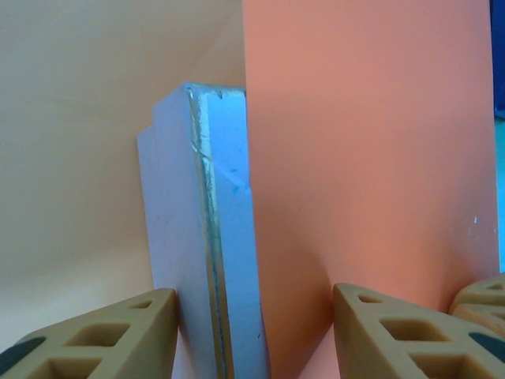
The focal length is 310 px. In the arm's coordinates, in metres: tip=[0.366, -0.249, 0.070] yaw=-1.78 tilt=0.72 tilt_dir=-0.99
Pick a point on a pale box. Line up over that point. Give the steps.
Pale box: at (229, 238)
Going straight down, the gripper lands at: (251, 299)
Gap right in the picture: about -0.018 m
Gap up in the picture: about 0.022 m
Picture right, in the arm's axes = (cos(yaw), sin(yaw)) = (cos(-1.78), sin(-1.78)) = (-0.208, -0.978)
Picture up, in the arm's axes = (-sin(yaw), cos(yaw)) = (0.978, -0.208)
Move = gap right * picture right + gap up * picture up = -0.018 * (-0.208, -0.978) + 0.022 * (0.978, -0.208) = (0.025, 0.013) m
Target = tip + move = (0.366, -0.249) + (0.025, 0.013) = (0.391, -0.236) m
Distance to move = sqrt(0.025^2 + 0.013^2) = 0.028 m
Lined up before the move (within 0.02 m)? 0.028 >= 0.02, so no
